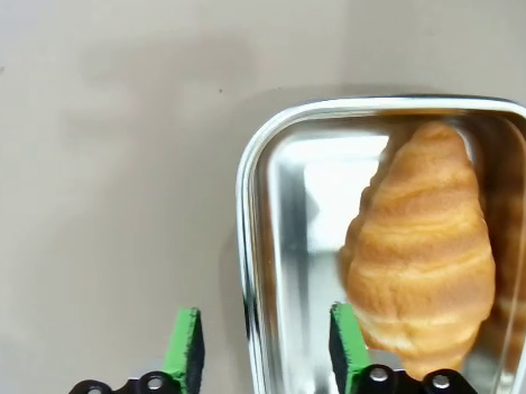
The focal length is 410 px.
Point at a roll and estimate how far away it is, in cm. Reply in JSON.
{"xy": [421, 260], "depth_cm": 16.2}
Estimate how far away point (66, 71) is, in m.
0.167
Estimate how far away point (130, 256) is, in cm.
19.5
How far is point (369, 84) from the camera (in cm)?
18.0
